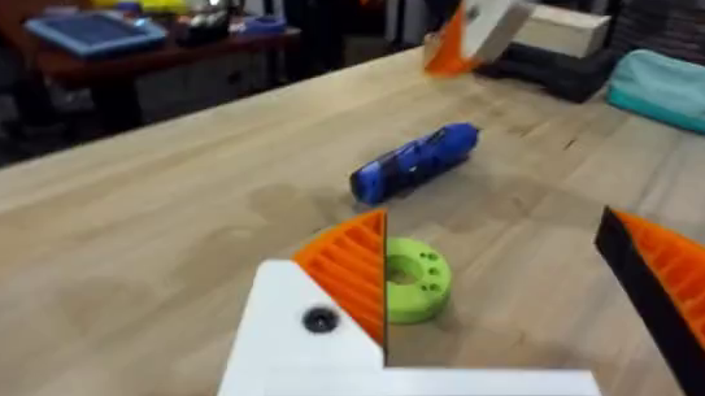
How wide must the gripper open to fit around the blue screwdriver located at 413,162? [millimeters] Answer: Just about 50 mm.
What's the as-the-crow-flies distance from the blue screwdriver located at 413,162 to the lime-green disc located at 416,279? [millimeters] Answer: Around 161 mm, point to point.
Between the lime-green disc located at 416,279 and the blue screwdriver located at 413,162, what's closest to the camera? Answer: The closer one is the lime-green disc.
